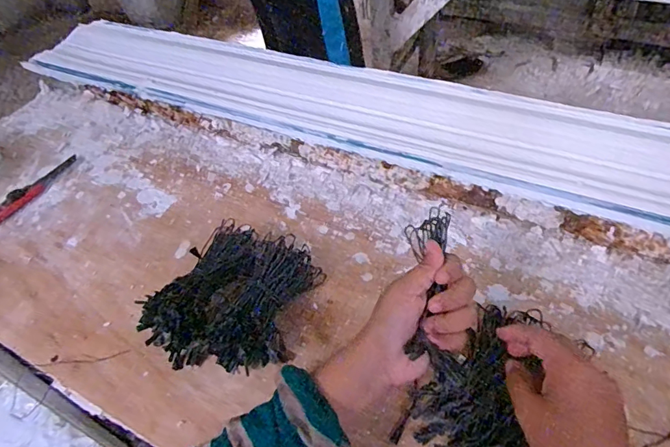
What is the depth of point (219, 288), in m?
0.461
